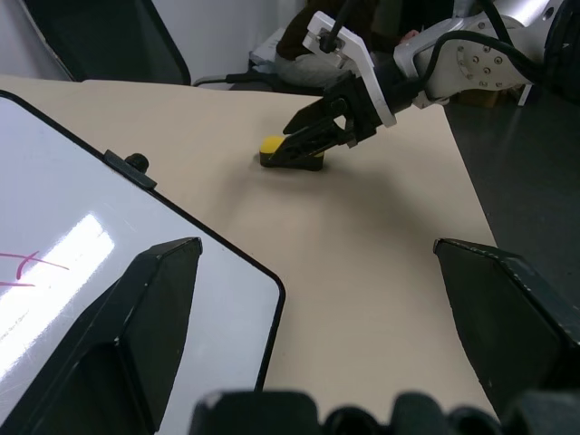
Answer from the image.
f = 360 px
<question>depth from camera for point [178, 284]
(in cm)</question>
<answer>about 8.4 cm</answer>
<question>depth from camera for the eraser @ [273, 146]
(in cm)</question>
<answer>about 39.0 cm</answer>
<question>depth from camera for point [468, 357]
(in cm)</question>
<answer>about 8.5 cm</answer>
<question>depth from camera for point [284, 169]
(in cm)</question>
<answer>about 39.7 cm</answer>
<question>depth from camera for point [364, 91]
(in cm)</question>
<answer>about 31.6 cm</answer>
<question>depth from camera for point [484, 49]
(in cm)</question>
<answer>about 27.0 cm</answer>
